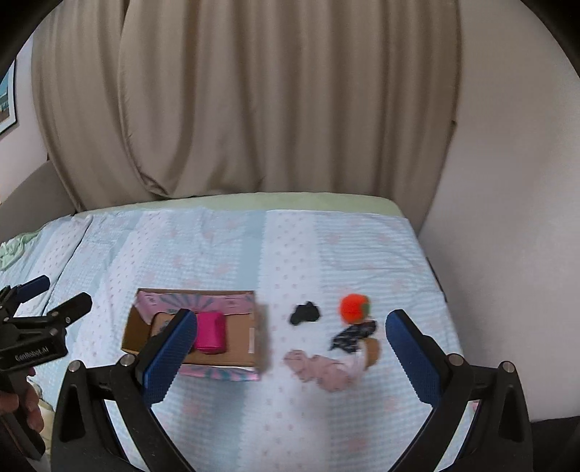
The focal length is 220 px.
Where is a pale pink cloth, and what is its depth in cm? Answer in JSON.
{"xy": [323, 370], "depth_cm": 42.6}
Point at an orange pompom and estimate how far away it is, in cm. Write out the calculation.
Location: (353, 308)
Endpoints: (353, 324), (355, 293)
Size in the image = √((355 - 353)² + (324 - 293)²) = 31 px
Actual size ≈ 7.3 cm
Distance = focal length × actual size / size in the image = 220 × 7.3 / 31 = 51.8 cm
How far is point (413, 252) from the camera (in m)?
0.671
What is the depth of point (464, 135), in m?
0.548
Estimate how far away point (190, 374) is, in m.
0.392
